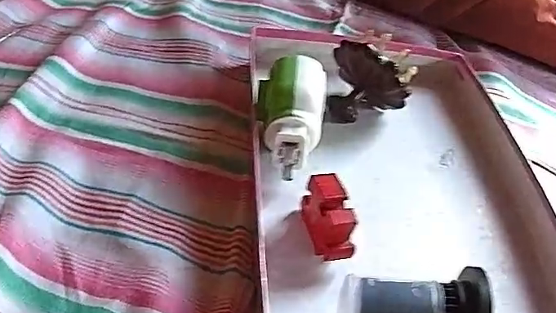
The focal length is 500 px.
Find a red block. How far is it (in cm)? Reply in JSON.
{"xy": [331, 217], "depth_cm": 25.3}
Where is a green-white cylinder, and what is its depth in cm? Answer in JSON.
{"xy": [291, 105], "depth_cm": 29.0}
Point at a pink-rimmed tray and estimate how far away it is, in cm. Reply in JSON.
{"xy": [464, 199], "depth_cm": 31.2}
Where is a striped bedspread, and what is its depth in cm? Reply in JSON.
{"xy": [1, 157], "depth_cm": 30.2}
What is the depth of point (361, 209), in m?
0.30
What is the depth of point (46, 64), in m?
0.37
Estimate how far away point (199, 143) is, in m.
0.33
